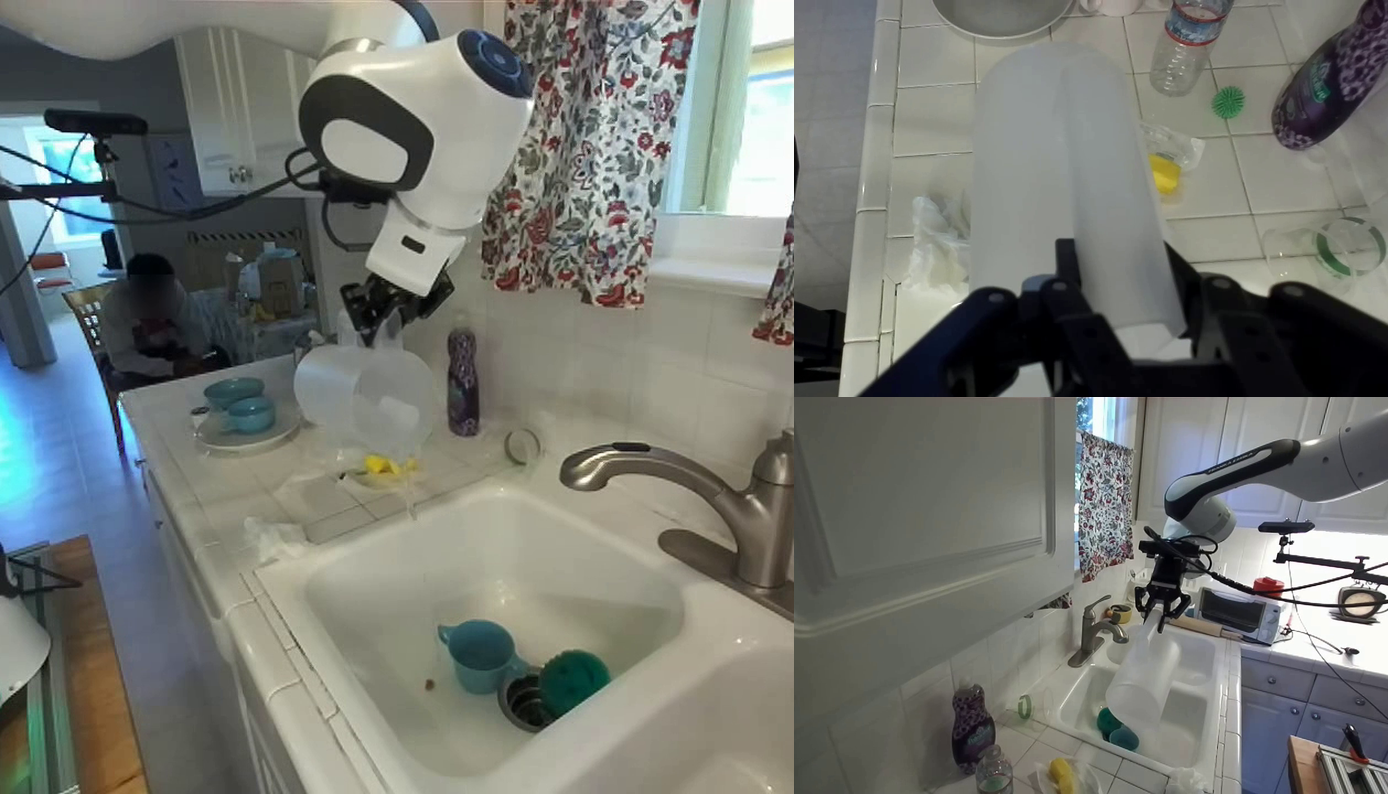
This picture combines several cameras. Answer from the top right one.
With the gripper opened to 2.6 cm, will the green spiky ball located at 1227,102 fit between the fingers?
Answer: Nope.
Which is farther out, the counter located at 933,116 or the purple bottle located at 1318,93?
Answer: The counter is the farther one.
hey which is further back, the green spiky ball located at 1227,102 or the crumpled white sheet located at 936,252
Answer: The green spiky ball is deeper.
